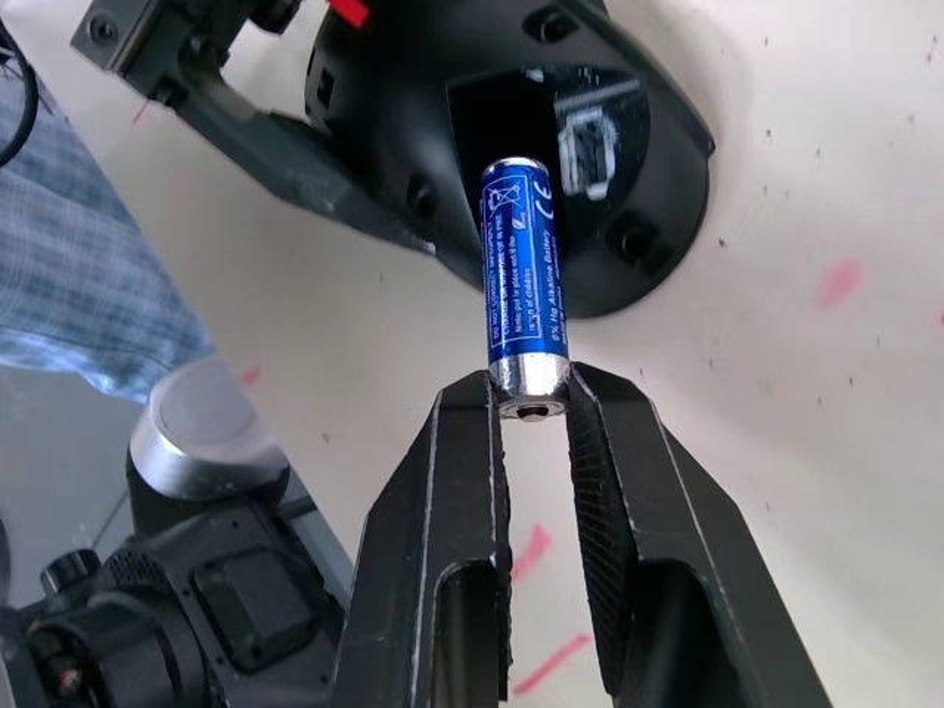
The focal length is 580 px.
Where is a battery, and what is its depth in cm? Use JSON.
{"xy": [528, 365], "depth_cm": 9.7}
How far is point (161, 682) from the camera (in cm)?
24.6
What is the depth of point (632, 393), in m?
0.08
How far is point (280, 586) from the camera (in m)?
0.29
